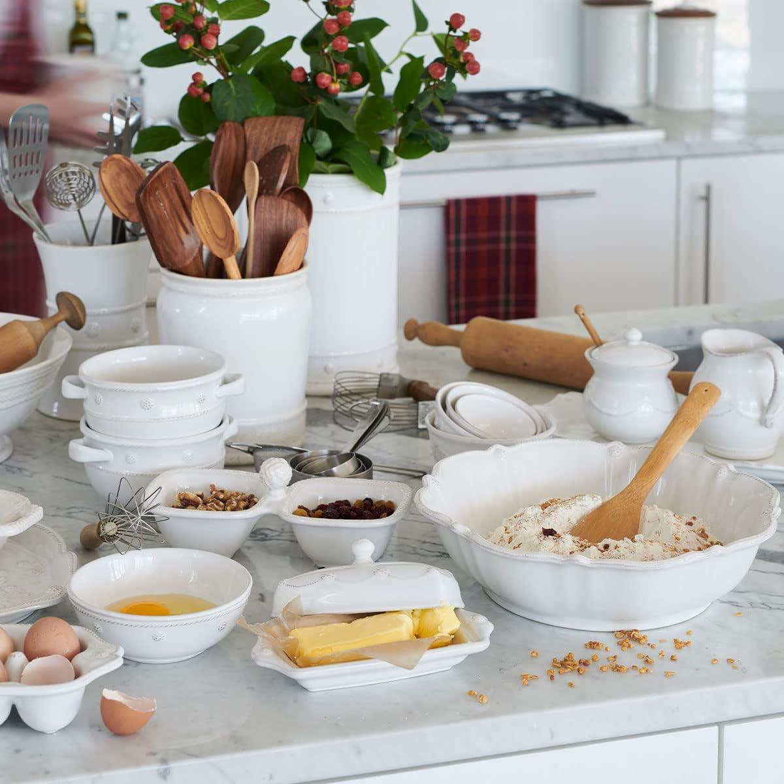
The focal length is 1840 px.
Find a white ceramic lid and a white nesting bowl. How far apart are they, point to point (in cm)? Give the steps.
White ceramic lid: pixel (369, 587), depth ≈ 159.6 cm
White nesting bowl: pixel (161, 580), depth ≈ 168.8 cm
Gap across the image ≈ 19.2 cm
Depth gap = 168.8 - 159.6 = 9.2 cm
Total distance = √(gap across the image² + depth gap²) = √(19.2² + 9.2²) = 21.3 cm
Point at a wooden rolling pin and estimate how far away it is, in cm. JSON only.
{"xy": [521, 351], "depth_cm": 235.5}
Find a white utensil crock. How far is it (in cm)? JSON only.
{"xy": [353, 278], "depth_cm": 229.5}
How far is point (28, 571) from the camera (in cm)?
178.9
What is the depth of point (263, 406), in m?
2.098
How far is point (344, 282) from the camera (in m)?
2.293
